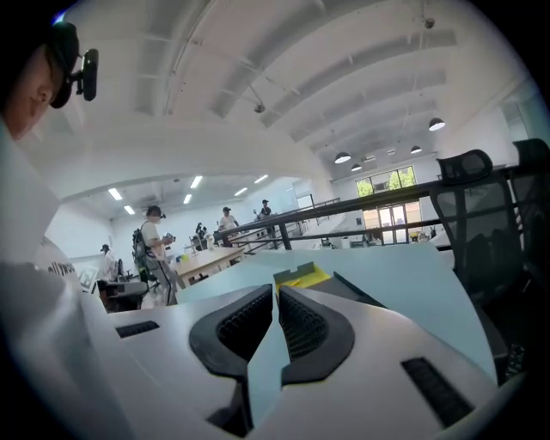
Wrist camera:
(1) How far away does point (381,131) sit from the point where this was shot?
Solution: 3.40 m
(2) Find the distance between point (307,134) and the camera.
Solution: 3.84 m
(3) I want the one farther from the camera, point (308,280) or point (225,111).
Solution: Point (225,111)
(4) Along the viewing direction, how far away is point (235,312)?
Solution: 0.07 m
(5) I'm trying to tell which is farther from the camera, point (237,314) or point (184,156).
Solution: Point (184,156)
